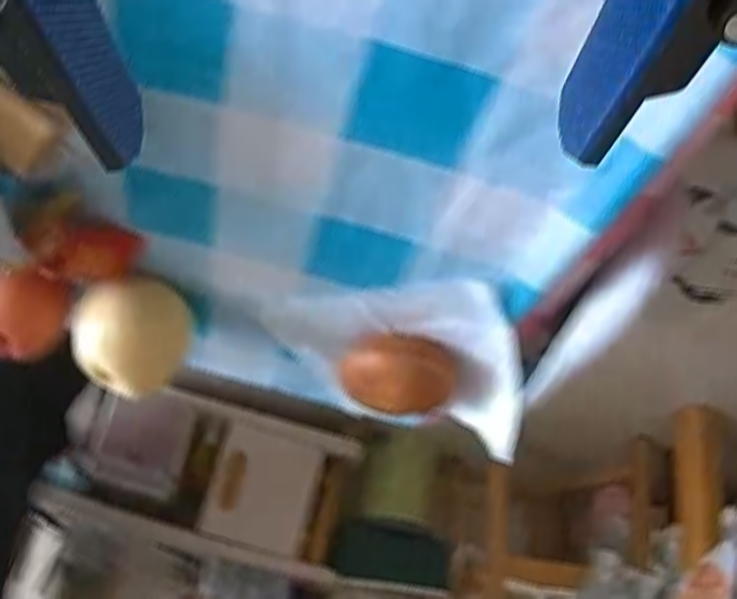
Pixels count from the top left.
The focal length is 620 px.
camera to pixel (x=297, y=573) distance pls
130.0 cm
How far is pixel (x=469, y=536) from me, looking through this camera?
153.2 cm
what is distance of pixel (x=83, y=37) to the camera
8.3 cm
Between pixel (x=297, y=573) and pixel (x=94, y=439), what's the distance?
54.9 cm
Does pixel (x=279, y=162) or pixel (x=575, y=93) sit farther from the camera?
Pixel (x=279, y=162)
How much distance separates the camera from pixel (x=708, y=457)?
118.8 cm
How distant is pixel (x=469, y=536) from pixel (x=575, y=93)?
158.5 cm
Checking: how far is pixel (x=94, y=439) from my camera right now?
128.7 cm
